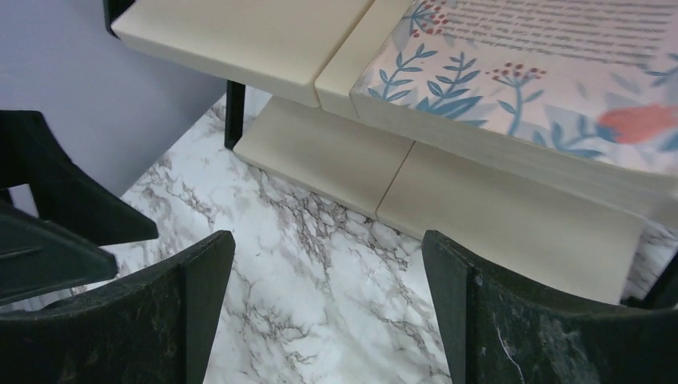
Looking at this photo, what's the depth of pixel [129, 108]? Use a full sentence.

The distance between the lens and pixel [129, 108] is 0.541 m.

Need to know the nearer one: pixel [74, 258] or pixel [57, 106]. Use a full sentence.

Of pixel [74, 258] and pixel [57, 106], nearest the camera position is pixel [74, 258].

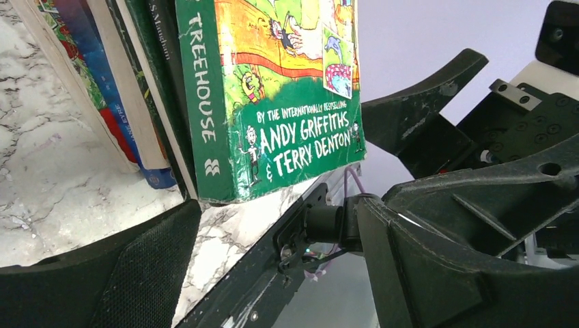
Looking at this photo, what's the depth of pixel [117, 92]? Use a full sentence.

The distance between the lens and pixel [117, 92] is 0.205 m.

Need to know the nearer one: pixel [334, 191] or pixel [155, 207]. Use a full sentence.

Of pixel [334, 191] and pixel [155, 207], nearest the camera position is pixel [155, 207].

